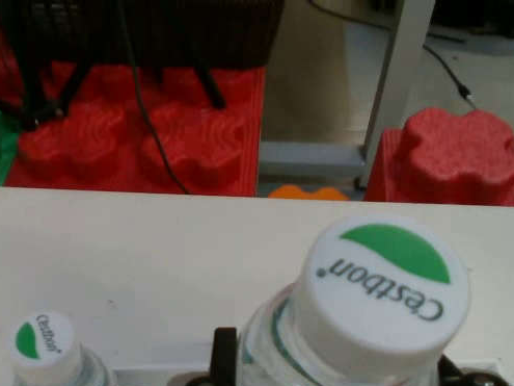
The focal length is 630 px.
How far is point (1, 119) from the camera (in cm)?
79.6
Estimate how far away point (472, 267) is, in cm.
54.8
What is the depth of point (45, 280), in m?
0.554
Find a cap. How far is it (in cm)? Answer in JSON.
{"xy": [46, 348], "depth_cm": 28.6}
